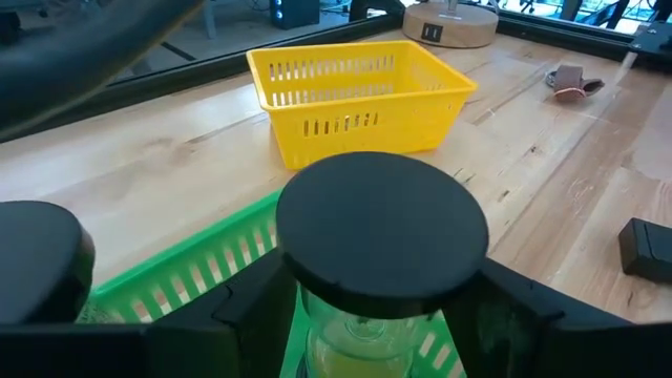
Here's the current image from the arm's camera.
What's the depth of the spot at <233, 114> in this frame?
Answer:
The depth is 31.4 cm.
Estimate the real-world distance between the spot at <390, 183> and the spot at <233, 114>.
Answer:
Best guess: 26.3 cm.
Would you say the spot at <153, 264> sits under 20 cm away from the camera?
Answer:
Yep.
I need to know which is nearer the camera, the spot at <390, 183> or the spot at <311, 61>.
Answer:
The spot at <390, 183> is nearer.
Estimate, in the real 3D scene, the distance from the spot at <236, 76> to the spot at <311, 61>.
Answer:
I get 12.8 cm.
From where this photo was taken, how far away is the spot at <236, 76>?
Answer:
It's roughly 38.4 cm from the lens.
